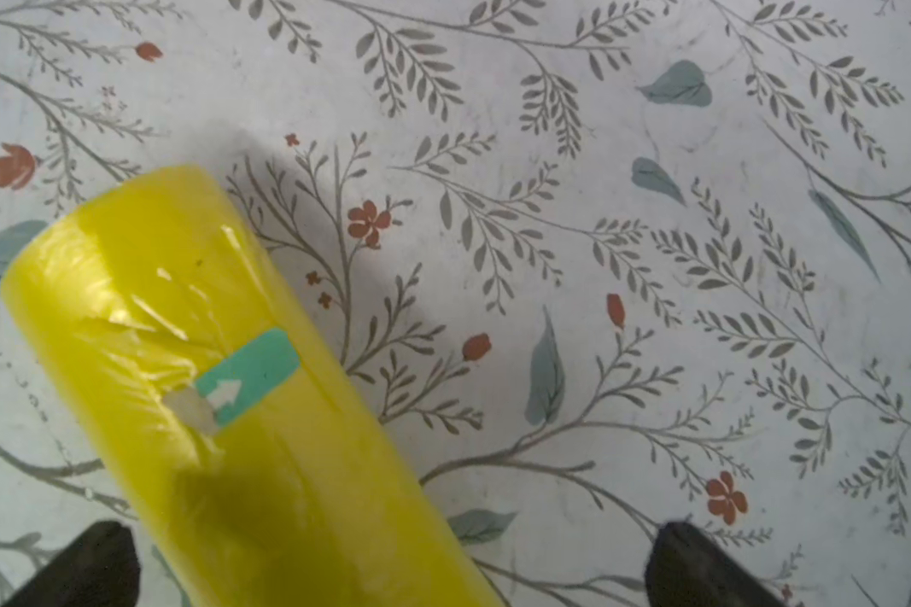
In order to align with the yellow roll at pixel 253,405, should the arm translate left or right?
Left, as far as I can tell.
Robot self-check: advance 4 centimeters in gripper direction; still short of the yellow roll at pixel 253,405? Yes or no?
no
